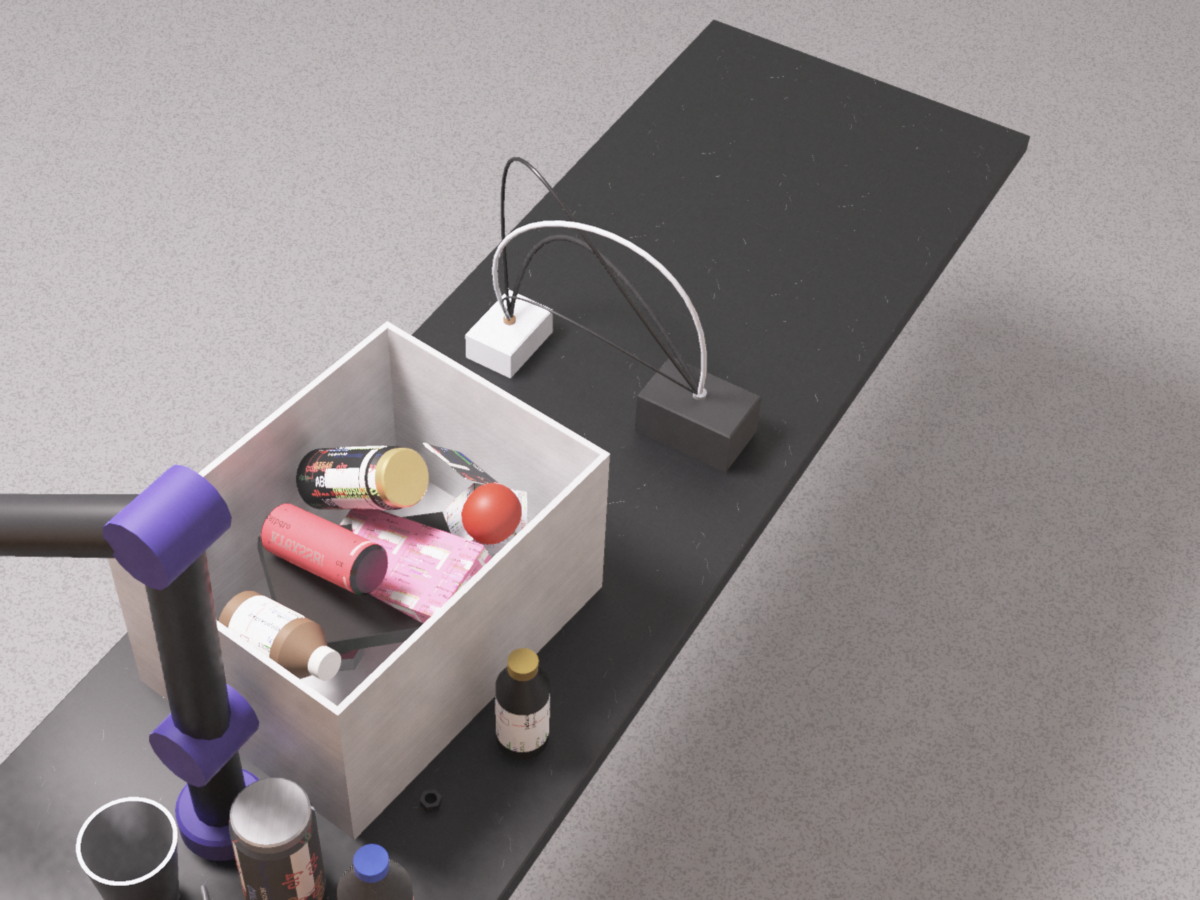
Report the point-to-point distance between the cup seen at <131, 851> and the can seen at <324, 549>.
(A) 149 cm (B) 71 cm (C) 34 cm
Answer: C
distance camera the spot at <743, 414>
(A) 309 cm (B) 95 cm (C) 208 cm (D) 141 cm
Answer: C
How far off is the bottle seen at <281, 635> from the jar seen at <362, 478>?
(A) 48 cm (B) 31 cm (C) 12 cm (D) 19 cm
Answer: D
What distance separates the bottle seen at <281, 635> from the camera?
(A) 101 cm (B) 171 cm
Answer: B
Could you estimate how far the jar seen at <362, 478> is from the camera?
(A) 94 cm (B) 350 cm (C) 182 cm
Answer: C
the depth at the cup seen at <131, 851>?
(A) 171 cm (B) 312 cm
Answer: A
